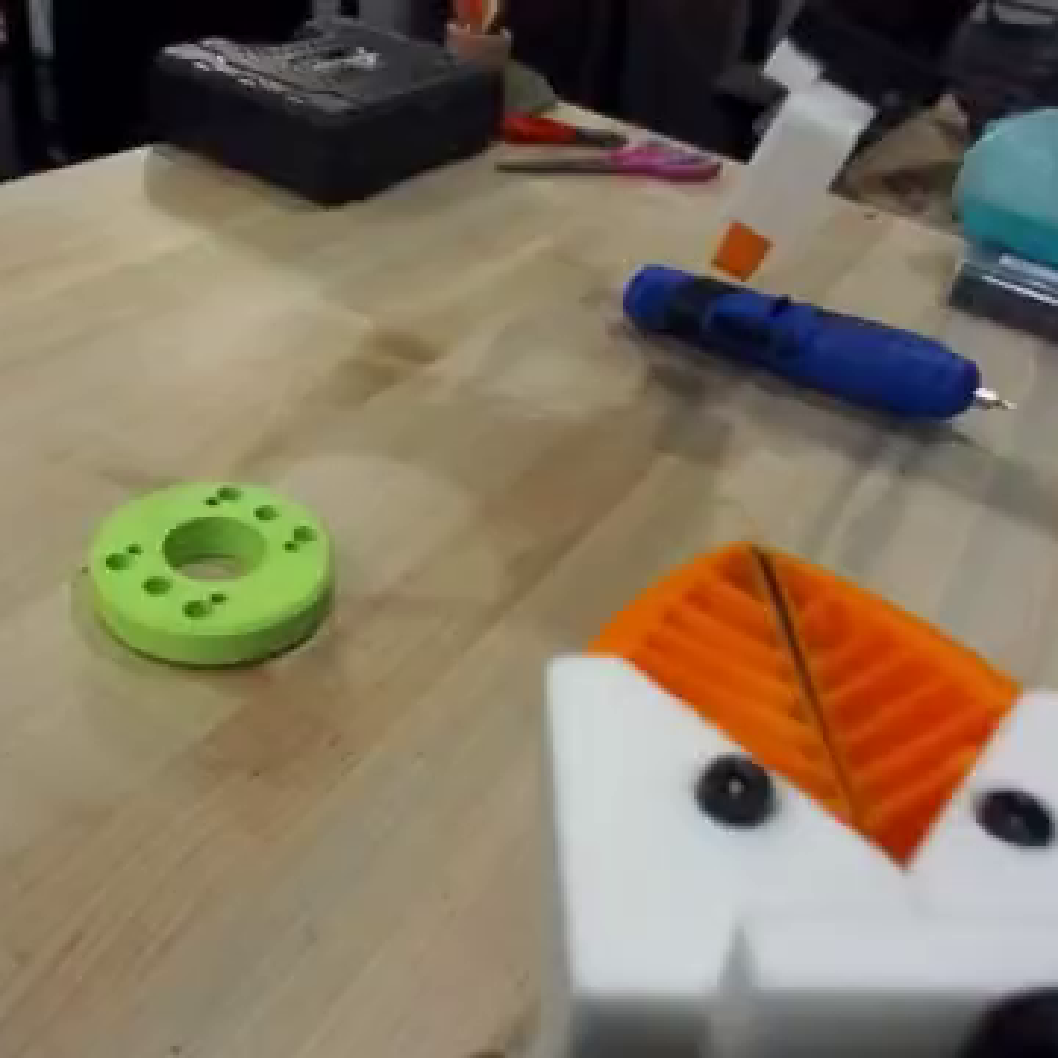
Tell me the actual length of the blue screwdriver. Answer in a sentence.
At its longest, the blue screwdriver measures roughly 23.5 centimetres.
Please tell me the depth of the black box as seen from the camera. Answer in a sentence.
The depth of the black box is 69.3 centimetres.
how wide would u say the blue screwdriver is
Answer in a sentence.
To grasp the blue screwdriver, the gripper must open about 4.2 centimetres.
